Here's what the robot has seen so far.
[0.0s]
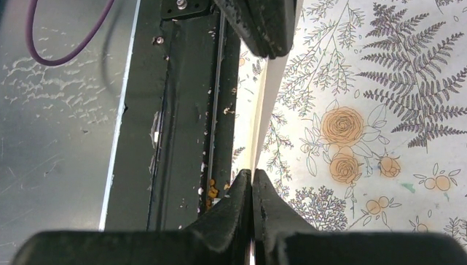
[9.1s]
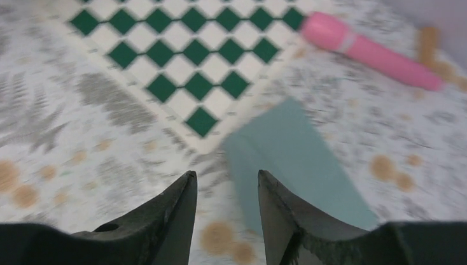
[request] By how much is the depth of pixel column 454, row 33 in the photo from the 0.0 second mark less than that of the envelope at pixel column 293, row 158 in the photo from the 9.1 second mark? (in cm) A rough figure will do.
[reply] 11 cm
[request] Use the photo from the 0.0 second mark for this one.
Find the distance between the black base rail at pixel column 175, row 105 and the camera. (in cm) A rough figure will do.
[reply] 38 cm
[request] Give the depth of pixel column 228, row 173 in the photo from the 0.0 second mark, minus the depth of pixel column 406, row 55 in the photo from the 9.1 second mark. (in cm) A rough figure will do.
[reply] -12 cm
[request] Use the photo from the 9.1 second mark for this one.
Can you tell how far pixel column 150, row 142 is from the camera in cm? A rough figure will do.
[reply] 37 cm
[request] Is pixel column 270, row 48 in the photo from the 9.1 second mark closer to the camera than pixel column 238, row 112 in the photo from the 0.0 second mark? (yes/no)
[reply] no
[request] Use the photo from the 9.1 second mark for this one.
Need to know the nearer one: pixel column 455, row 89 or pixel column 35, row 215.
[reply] pixel column 35, row 215
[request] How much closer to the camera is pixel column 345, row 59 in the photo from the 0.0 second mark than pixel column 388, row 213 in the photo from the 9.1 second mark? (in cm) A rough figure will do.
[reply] 8 cm
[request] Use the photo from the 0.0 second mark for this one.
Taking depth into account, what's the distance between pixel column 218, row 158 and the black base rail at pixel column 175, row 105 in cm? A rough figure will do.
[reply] 9 cm
